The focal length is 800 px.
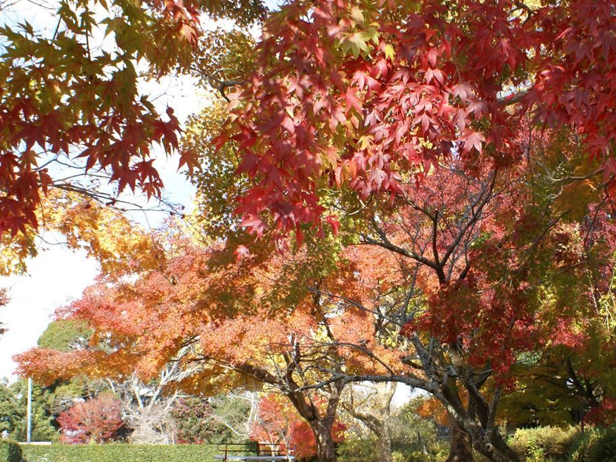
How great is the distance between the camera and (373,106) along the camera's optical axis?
13.5 ft

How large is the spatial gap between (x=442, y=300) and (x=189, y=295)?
5.90 metres

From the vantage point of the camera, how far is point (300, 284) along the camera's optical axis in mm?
11218

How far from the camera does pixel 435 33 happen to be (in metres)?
4.16

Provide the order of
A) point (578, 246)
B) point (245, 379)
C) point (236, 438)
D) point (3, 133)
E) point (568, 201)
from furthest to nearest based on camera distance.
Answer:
point (236, 438) > point (245, 379) > point (578, 246) > point (568, 201) > point (3, 133)

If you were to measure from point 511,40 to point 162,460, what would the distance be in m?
28.7

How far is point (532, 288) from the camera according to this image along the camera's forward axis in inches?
363

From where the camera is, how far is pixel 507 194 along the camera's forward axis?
1069 cm

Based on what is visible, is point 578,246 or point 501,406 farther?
point 501,406

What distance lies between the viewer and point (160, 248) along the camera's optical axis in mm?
11859

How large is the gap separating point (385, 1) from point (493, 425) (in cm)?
656

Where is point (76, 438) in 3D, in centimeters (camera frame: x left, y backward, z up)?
(1049, -3706, -948)

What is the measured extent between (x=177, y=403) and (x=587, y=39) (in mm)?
32917

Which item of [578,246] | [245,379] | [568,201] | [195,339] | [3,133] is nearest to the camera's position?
[3,133]

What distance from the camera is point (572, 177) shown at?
7.87 meters

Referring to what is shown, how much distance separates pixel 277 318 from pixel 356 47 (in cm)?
985

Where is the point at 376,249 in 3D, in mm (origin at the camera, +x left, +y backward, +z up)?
(-1293, -15044, -353)

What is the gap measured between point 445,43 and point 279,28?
81 cm

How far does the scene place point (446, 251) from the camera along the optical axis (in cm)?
1053

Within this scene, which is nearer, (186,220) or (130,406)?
(186,220)

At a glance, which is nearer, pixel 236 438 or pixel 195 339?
pixel 195 339

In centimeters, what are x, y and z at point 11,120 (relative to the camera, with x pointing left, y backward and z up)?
(131, -379, 48)

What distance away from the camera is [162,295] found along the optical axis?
48.5 ft
